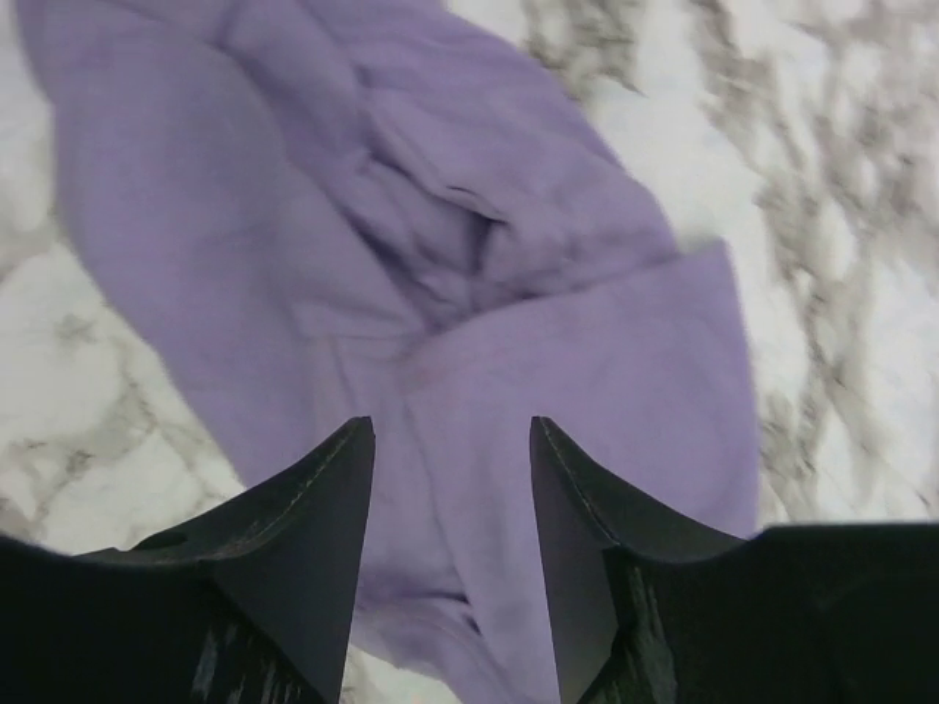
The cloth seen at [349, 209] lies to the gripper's left.
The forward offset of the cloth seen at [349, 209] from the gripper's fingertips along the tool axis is one hundred twenty millimetres.
